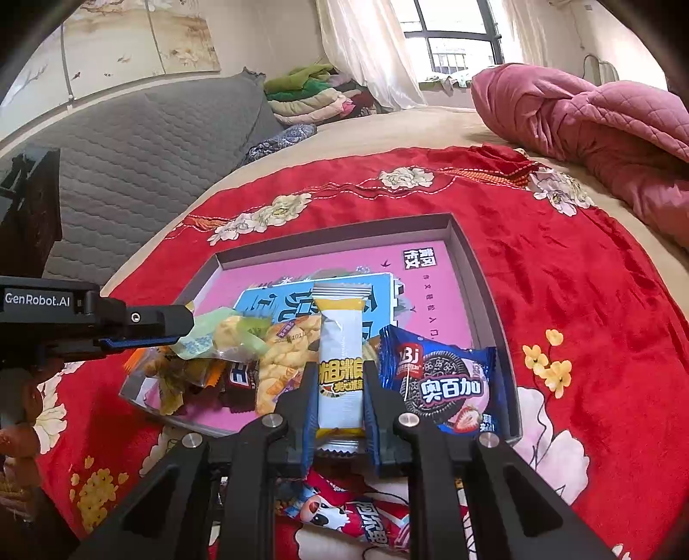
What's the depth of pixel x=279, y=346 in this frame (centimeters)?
16.9 cm, roughly.
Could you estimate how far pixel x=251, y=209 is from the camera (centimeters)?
Around 48.2 cm.
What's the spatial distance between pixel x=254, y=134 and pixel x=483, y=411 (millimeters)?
About 1542 mm.
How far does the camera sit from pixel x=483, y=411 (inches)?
It's 4.3 in away.
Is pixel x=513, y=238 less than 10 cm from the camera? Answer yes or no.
no
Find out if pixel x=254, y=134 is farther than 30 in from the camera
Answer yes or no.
yes
